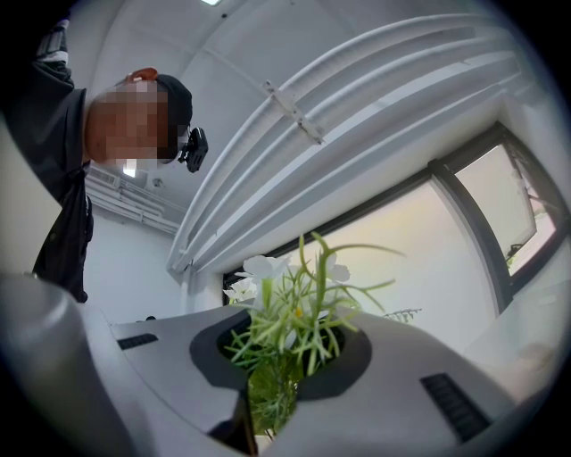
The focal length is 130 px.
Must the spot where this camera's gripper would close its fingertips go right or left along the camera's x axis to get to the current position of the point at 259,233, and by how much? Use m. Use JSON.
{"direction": "left", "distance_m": 0.214}

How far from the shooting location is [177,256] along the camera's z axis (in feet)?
5.125

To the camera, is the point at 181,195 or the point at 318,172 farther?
the point at 181,195

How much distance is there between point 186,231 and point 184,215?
1111mm

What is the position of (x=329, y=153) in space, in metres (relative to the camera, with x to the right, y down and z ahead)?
(0.261, -0.438, 0.719)

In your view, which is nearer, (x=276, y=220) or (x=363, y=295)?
(x=363, y=295)

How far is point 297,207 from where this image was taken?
889mm

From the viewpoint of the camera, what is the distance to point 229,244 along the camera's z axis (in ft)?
4.677

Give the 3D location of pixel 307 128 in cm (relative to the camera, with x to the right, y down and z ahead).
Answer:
(10.9, -49.5, 58.0)

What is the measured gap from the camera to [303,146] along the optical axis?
672 mm

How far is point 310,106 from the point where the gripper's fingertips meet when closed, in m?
0.728

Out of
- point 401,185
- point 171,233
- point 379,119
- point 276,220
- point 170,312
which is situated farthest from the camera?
point 171,233

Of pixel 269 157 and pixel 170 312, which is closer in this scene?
pixel 269 157

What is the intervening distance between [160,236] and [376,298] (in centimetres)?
298.6

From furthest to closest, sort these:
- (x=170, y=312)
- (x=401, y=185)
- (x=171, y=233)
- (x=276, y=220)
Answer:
(x=171, y=233), (x=170, y=312), (x=276, y=220), (x=401, y=185)

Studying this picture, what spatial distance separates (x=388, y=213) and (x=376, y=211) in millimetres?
80

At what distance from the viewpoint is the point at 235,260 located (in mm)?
1410

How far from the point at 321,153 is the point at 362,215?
0.487 meters

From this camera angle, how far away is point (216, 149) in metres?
1.291

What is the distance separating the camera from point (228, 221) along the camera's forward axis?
4.031 feet

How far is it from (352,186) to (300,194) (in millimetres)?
349

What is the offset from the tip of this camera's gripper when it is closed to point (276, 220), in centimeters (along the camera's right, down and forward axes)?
(-6.4, -10.5, 90.0)

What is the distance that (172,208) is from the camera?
187.3 centimetres

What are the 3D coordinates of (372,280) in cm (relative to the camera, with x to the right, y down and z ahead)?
(52.6, 32.0, 70.1)

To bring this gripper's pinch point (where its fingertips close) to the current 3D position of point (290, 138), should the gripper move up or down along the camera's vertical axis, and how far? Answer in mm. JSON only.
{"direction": "up", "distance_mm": 524}

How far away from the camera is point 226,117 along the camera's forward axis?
1.044 m

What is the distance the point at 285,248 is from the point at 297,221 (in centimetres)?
39.1
